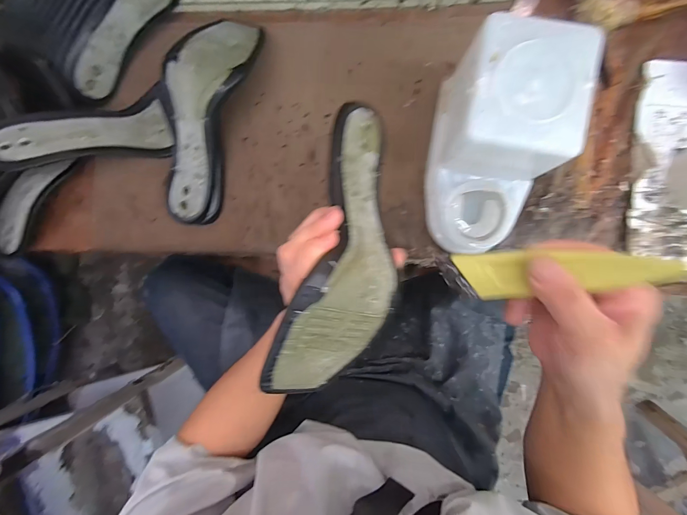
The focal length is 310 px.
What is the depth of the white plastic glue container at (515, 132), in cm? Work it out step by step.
Endpoints: (532, 16), (484, 252)
Physical span ≈ 24.3 cm
Apparent span = √((532 − 484)² + (252 − 16)²) = 241 px
Depth = focal length × physical span / apparent span = 310 × 24.3 / 241 = 31.3 cm
